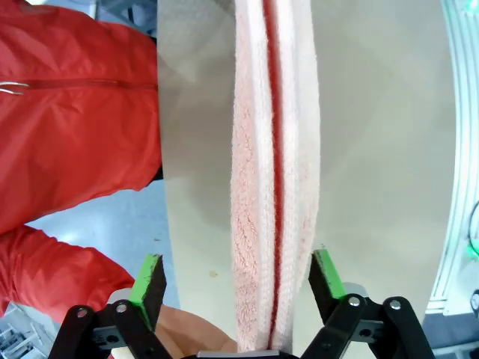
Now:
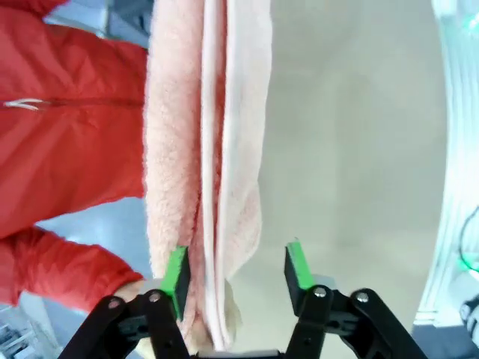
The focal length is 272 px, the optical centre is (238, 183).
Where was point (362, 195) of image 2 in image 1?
[370, 183]
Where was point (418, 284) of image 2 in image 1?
[429, 274]
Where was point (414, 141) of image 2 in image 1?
[422, 124]
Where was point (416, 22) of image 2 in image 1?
[418, 0]
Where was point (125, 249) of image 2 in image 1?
[124, 246]
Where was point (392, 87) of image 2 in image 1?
[397, 66]
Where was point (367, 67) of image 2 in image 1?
[369, 46]
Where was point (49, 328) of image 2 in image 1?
[53, 330]
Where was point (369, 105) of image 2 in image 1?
[374, 87]
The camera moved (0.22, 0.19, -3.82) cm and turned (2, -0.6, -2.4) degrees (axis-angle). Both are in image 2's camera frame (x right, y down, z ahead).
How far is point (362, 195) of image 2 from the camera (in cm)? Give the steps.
In image 1: (370, 183)
Lens distortion: too large to triangulate
Depth by eye ≈ 49.1 cm
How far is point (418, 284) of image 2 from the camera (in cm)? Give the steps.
In image 1: (429, 274)
Lens distortion: too large to triangulate
Depth by eye ≈ 47.2 cm
